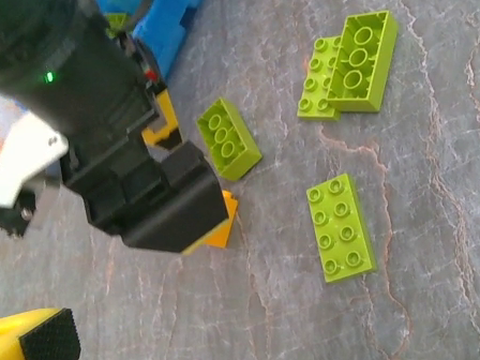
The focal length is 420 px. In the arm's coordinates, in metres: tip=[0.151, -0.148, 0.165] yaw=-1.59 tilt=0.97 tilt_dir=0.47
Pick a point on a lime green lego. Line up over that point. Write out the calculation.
Lime green lego: pixel (343, 241)
Where the gripper would land: (459, 328)
Gap right in the image ~ -0.058 m
Gap up in the image ~ 0.052 m
Image right, in the arm's axes = (cos(yaw), sin(yaw)) = (cos(-1.59), sin(-1.59)) = (-0.019, -1.000)
Image up, in the arm's axes = (-sin(yaw), cos(yaw)) = (1.000, -0.019)
Move = gap right * image right + gap up * image up = -0.058 * (-0.019, -1.000) + 0.052 * (1.000, -0.019) = (0.053, 0.057) m
Target = tip + move = (0.151, -0.148) + (0.053, 0.057) = (0.204, -0.091) m
Length of the move = sqrt(0.053**2 + 0.057**2) = 0.078 m
Lined up before the move (within 0.02 m)? 0.078 >= 0.02, so no
